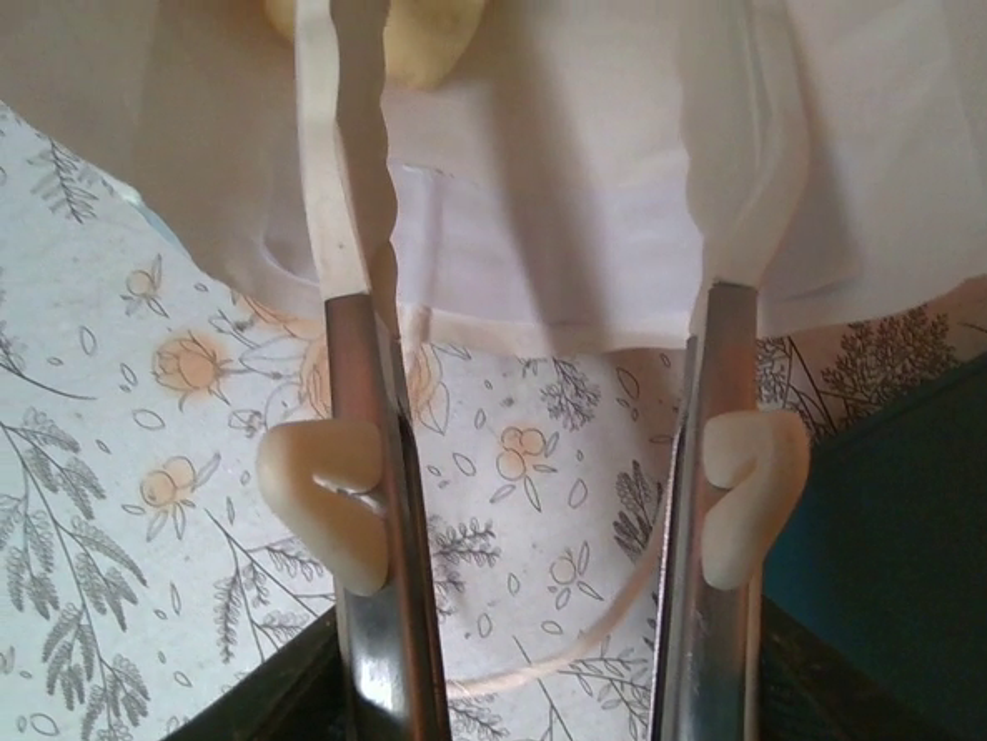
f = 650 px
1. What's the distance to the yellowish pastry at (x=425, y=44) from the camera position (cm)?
16.6 cm
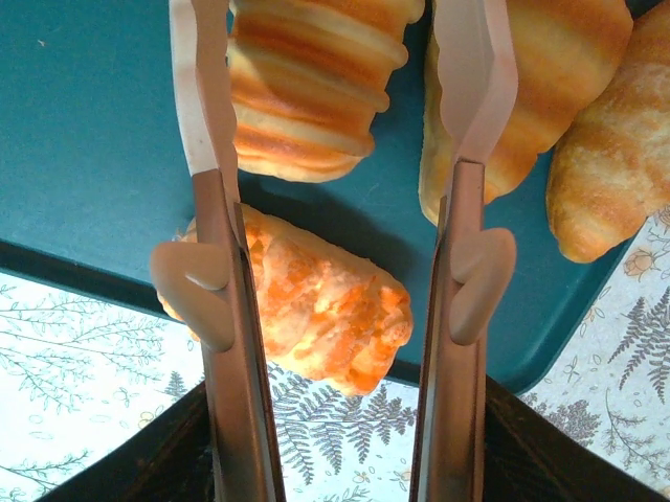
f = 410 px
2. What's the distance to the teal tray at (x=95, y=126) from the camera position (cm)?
17.0 cm
